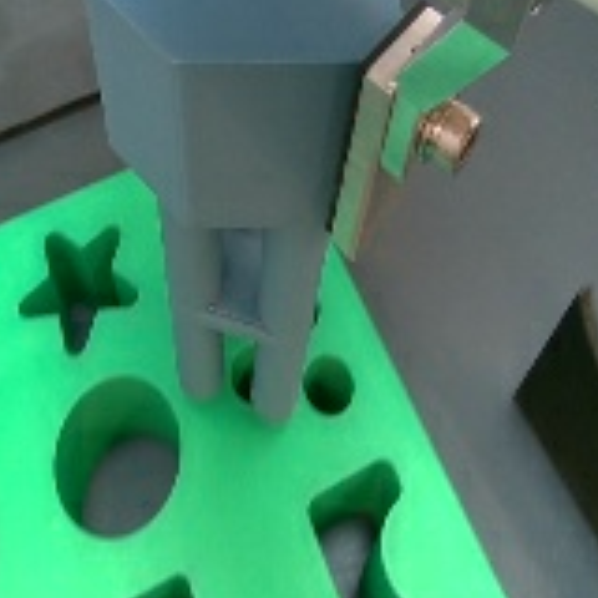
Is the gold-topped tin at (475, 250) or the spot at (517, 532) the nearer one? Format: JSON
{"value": null}
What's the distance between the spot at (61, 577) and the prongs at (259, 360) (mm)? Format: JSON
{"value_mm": 96}
